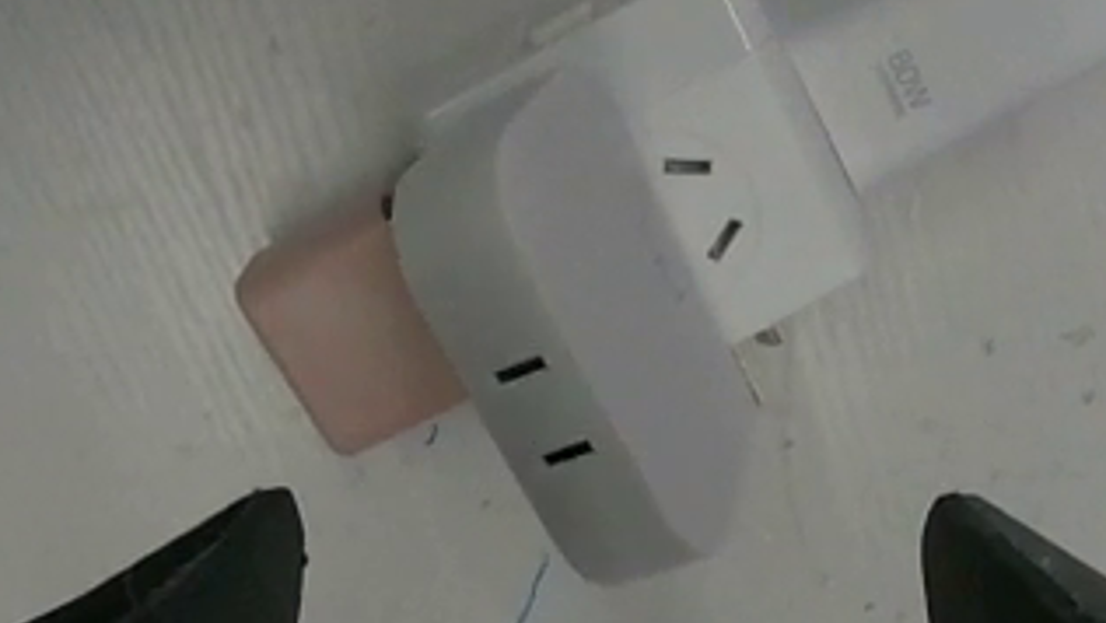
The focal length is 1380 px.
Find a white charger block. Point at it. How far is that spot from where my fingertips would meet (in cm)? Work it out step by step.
Where the fingertips would meet: pixel (606, 503), depth ≈ 14.9 cm
White charger block: pixel (558, 295), depth ≈ 16.7 cm
Forward = object depth - fingertip depth = 16.7 - 14.9 = 1.8 cm
Right of the fingertips ≈ -0.6 cm
Down from the fingertips ≈ -2.3 cm
Straight-line distance = √(forward² + right² + down²) = √(1.8² + (-0.6)² + (-2.3)²) = 3.0 cm
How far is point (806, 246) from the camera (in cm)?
22.4
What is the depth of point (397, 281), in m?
0.24
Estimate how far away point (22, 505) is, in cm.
28.6
